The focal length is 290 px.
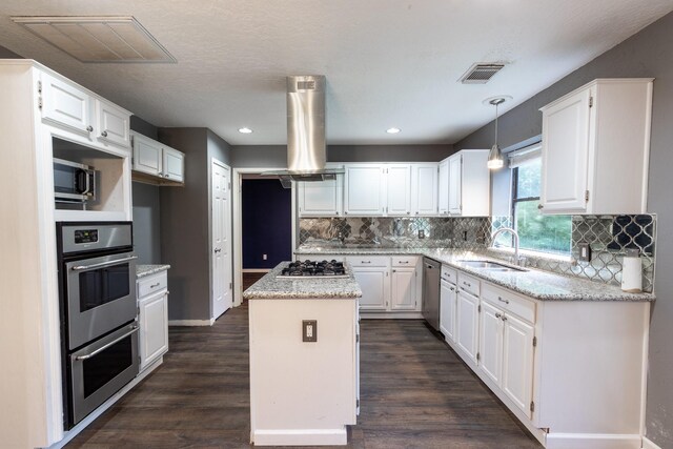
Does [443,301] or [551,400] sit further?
[443,301]

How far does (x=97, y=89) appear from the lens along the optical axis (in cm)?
252

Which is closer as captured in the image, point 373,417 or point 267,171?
point 373,417

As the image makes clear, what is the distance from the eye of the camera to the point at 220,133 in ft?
12.5

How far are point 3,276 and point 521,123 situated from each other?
4014 mm

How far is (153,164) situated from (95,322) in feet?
5.47

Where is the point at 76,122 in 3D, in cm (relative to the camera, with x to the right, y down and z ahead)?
(-161, -63, 179)

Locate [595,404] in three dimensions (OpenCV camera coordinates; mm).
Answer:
(1534, 1064, 1712)

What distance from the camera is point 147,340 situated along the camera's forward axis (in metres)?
2.43

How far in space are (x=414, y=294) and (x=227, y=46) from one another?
11.1 feet

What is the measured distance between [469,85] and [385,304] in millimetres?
2703

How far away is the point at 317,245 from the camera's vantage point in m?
4.41

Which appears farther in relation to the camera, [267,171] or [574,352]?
[267,171]

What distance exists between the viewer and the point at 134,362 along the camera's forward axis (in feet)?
7.32

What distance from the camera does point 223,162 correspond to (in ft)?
13.5

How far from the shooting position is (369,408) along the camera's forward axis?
2.09 m

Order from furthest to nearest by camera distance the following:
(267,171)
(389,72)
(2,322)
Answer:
(267,171), (389,72), (2,322)

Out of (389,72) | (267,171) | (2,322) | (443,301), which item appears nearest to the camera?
(2,322)

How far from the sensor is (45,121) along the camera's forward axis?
1604 millimetres

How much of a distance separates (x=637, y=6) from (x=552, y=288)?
62.9 inches

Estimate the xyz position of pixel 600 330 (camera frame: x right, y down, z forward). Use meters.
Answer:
(1.55, 0.62, 1.70)

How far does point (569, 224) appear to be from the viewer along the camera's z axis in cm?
238

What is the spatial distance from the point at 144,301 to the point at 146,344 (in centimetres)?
37
